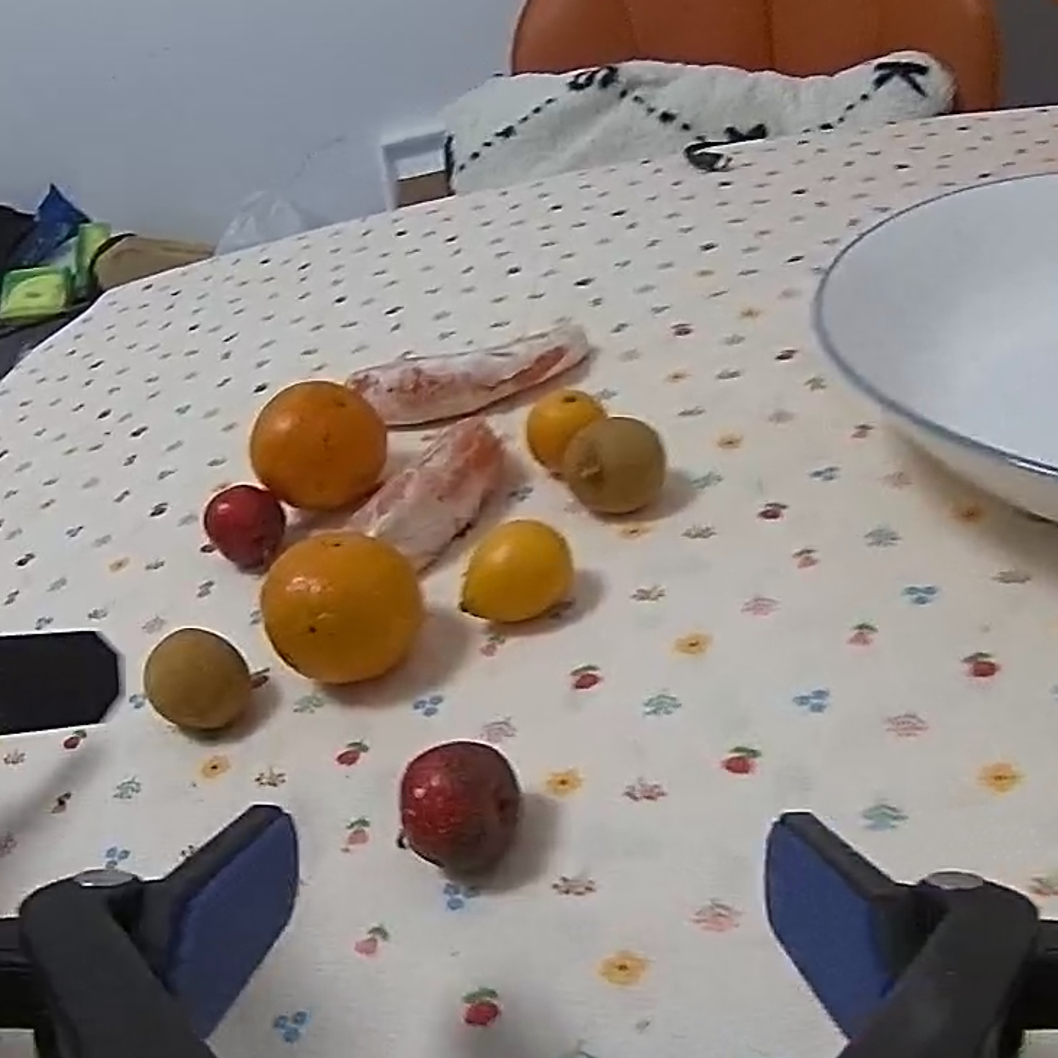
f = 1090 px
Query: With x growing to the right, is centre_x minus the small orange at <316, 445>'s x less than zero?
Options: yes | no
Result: no
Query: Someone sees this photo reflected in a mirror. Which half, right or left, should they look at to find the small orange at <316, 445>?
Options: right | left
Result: right
